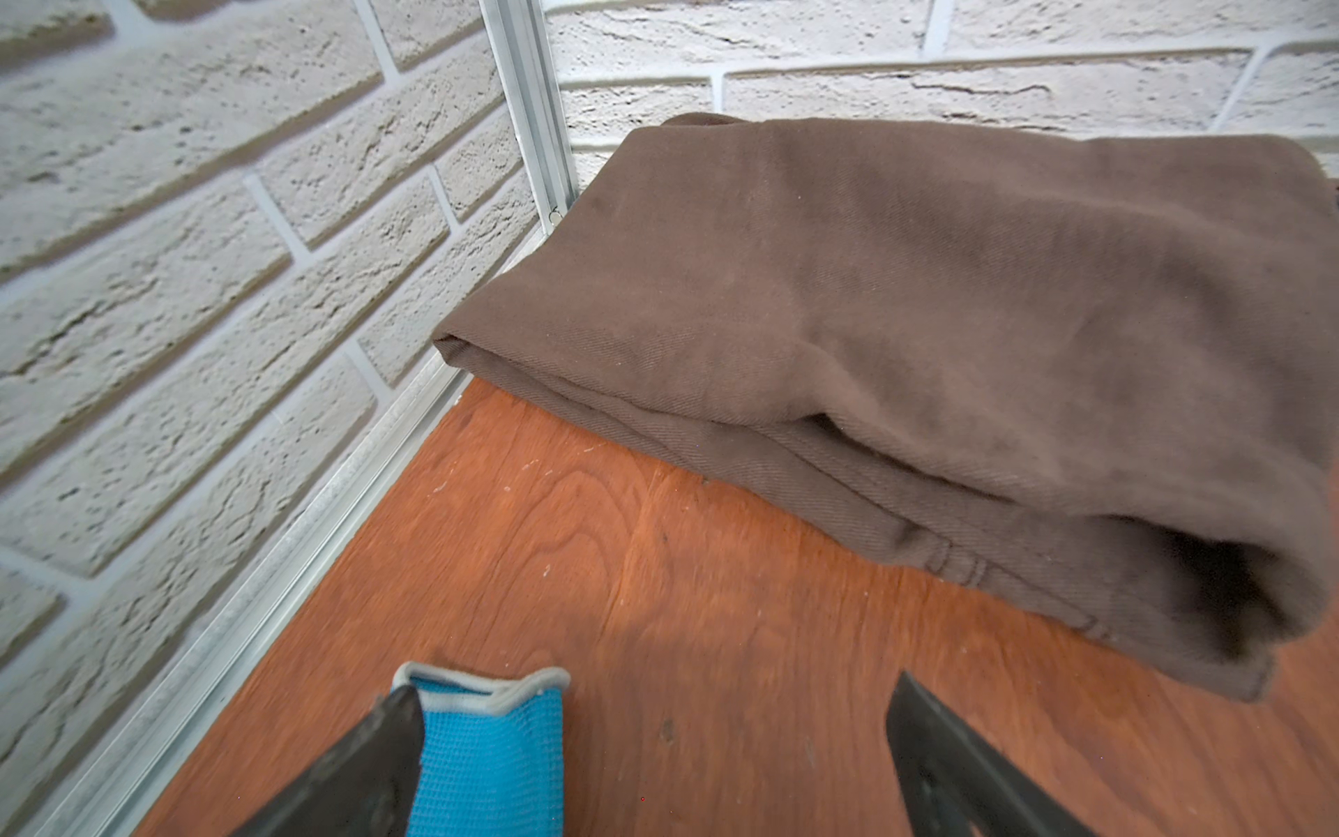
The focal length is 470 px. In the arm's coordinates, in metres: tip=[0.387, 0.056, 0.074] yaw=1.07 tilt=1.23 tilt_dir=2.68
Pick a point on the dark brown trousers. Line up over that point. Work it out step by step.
Dark brown trousers: at (906, 325)
Where the gripper would land: (685, 761)
Gap right in the picture ≈ 0.102 m
Gap up in the picture ≈ 0.136 m
Picture right, in the arm's axes = (cos(yaw), sin(yaw)) = (cos(1.07), sin(1.07)) = (0.480, 0.877)
Picture up, in the arm's axes = (-sin(yaw), cos(yaw)) = (-0.877, 0.480)
Move = gap right * picture right + gap up * picture up = 0.102 * (0.480, 0.877) + 0.136 * (-0.877, 0.480) = (-0.070, 0.155) m
Target = tip + move = (0.387, 0.056) + (-0.070, 0.155) = (0.317, 0.211) m
Length of the move = sqrt((-0.070)^2 + 0.155^2) = 0.170 m
Already lined up (within 0.02 m)? 0.170 >= 0.02, so no
